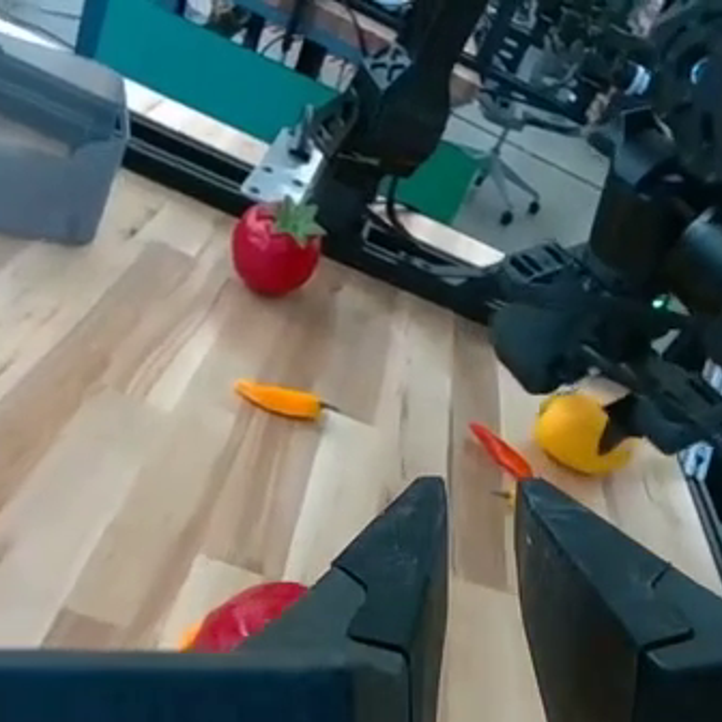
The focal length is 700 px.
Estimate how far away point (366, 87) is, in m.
0.542
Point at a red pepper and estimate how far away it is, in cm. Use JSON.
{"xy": [501, 452], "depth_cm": 49.9}
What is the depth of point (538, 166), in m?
3.874
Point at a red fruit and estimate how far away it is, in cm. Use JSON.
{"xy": [278, 243], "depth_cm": 50.4}
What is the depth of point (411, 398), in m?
0.514
